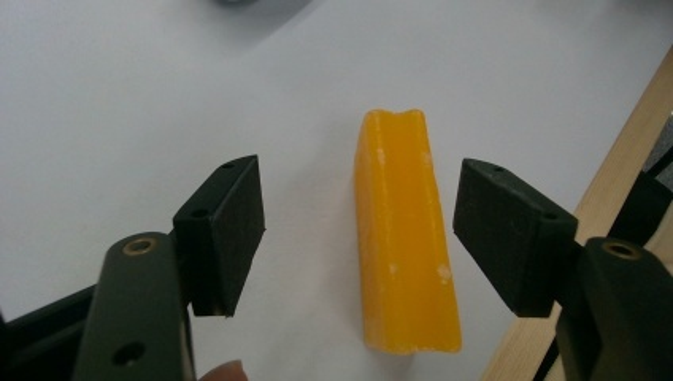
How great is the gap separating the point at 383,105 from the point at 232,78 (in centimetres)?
11.0

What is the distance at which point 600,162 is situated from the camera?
0.804 ft

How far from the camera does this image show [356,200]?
0.21m

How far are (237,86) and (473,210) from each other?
0.648ft

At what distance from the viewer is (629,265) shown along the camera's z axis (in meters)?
0.07

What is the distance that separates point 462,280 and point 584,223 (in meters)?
0.10

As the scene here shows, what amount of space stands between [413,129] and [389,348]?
94 millimetres

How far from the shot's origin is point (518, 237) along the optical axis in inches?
3.17

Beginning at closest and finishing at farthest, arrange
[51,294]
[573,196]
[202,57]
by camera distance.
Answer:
[51,294] → [573,196] → [202,57]

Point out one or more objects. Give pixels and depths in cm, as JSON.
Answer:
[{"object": "orange soap bar", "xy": [403, 238], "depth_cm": 13.9}]

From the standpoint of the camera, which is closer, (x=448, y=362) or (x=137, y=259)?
(x=137, y=259)

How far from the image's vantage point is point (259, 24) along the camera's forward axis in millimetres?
267

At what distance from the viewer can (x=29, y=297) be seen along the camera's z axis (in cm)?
18.1

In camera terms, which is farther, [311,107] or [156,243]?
[311,107]

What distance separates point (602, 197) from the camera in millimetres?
237

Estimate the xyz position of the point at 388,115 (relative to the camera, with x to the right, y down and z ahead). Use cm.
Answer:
(2.4, -3.6, 16.3)

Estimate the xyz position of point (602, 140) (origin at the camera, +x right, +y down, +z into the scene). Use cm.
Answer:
(19.6, -3.7, 25.2)

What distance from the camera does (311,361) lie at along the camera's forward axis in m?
0.18
